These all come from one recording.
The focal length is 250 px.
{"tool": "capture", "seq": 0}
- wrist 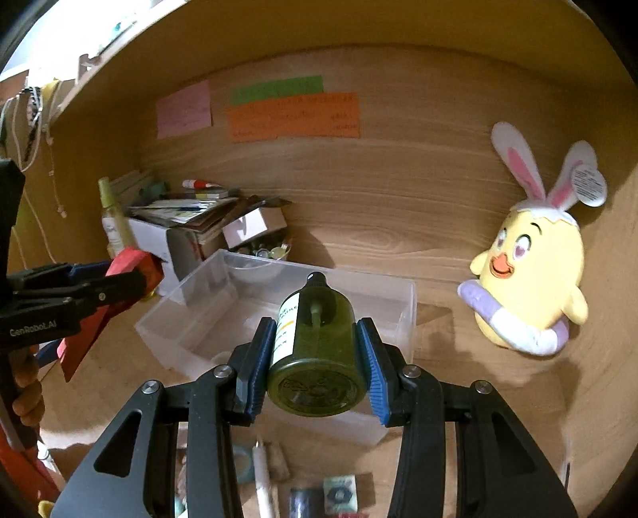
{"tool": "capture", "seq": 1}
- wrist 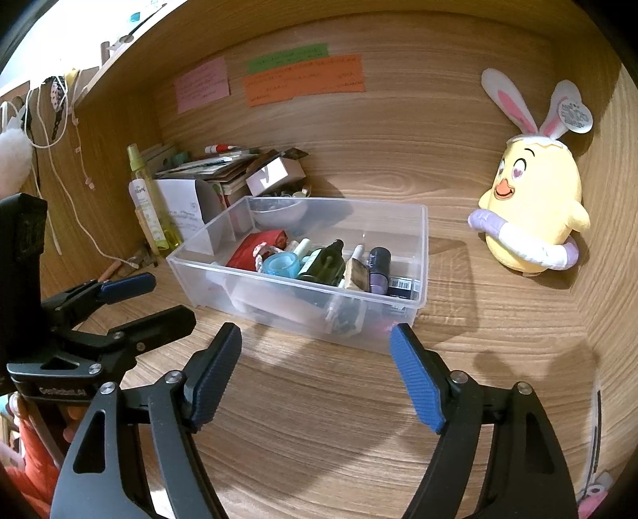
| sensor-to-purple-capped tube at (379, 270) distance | 25.4 centimetres |
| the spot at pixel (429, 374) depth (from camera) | 7.2 centimetres |
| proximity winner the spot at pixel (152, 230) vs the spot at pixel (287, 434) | the spot at pixel (287, 434) |
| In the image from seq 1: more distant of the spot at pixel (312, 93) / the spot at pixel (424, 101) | the spot at pixel (312, 93) |
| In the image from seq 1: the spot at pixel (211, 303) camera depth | 27.1 centimetres |
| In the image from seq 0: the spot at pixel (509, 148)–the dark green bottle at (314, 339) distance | 31.9 centimetres |
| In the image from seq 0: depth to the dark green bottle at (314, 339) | 9.0 centimetres |
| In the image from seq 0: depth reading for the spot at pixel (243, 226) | 33.6 centimetres |
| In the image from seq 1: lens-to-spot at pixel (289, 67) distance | 30.0 centimetres |
